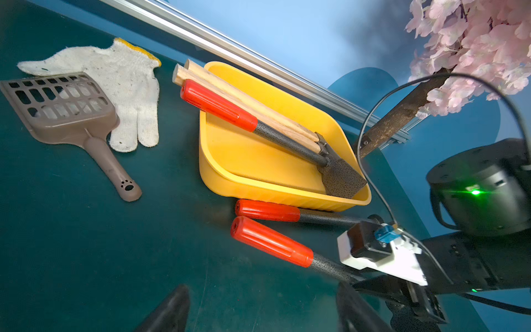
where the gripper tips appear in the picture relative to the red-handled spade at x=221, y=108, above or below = below
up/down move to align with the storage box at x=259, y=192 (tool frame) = down 1.9 in
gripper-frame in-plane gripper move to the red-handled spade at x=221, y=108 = left 2.1 in, then up 2.2 in
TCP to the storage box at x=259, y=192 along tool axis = 6.6 in
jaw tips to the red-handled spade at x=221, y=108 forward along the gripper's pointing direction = 7.9 in
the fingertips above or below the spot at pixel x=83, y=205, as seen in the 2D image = below
